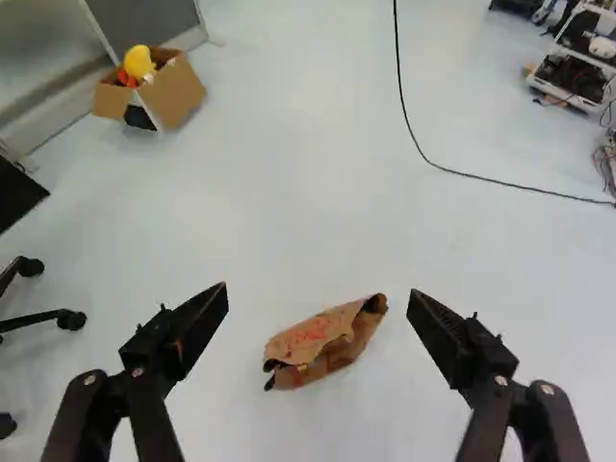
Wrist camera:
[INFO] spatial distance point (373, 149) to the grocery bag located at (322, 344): 1.19 m
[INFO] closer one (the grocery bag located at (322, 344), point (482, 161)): the grocery bag located at (322, 344)
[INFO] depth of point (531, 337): 0.87 m
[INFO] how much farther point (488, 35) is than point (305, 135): 0.84 m
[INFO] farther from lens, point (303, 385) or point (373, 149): point (373, 149)
